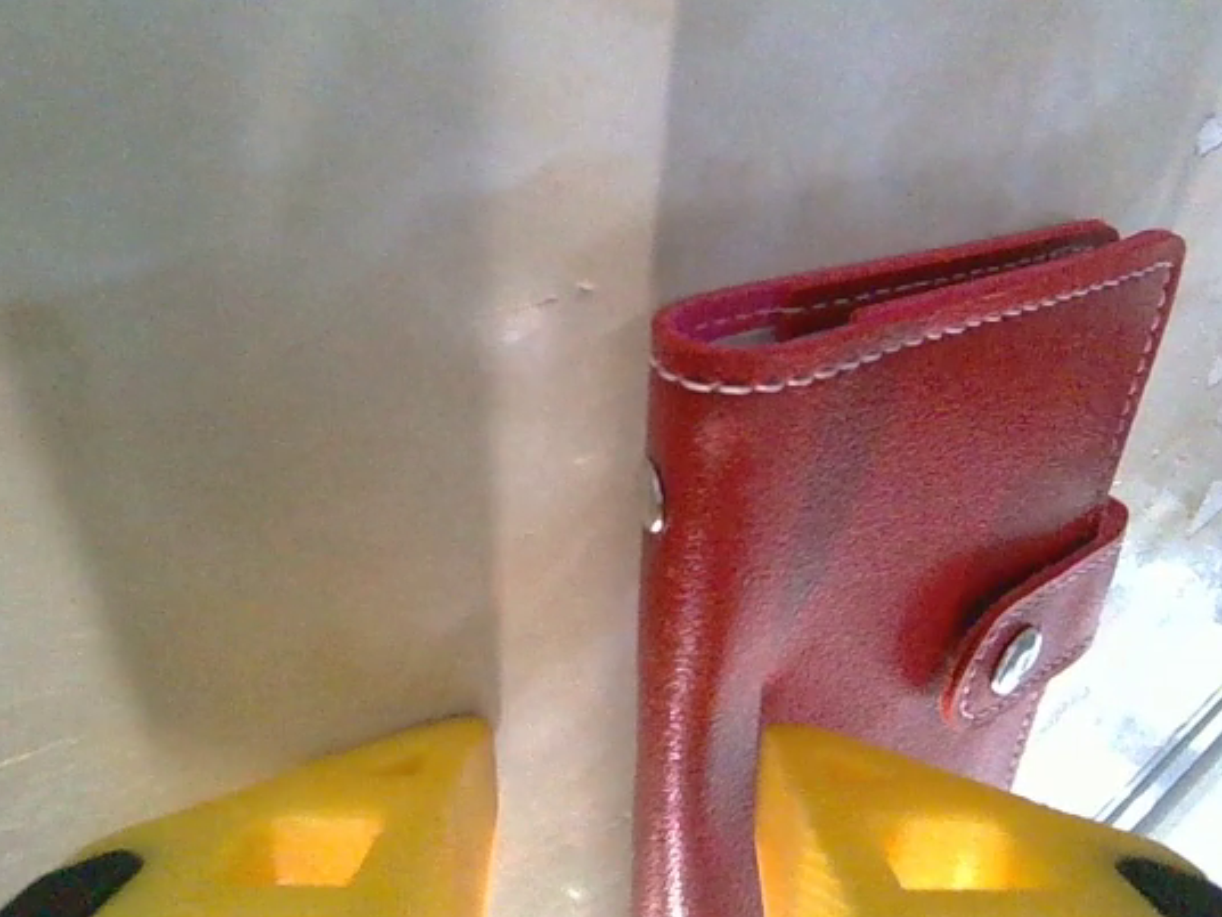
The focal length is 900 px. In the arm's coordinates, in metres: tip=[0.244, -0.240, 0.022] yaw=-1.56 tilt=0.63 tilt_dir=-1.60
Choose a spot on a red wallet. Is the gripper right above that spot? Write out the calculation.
Red wallet: at (890, 436)
Going straight down, the gripper lands at: (626, 766)
Offset right in the image ≈ 0.025 m
Offset up in the image ≈ 0.035 m
Image right, in the arm's axes = (cos(yaw), sin(yaw)) = (cos(-1.56), sin(-1.56)) = (0.011, -1.000)
Image up, in the arm's axes = (-sin(yaw), cos(yaw)) = (1.000, 0.011)
Move = offset right × image right + offset up × image up = 0.025 × (0.011, -1.000) + 0.035 × (1.000, 0.011) = (0.035, -0.025) m
New position = tip + move = (0.244, -0.240) + (0.035, -0.025) = (0.279, -0.265) m
Length of the move = √(0.035² + (-0.025)²) = 0.043 m
Lined up (within 0.02 m)? 0.043 ≥ 0.02, so no
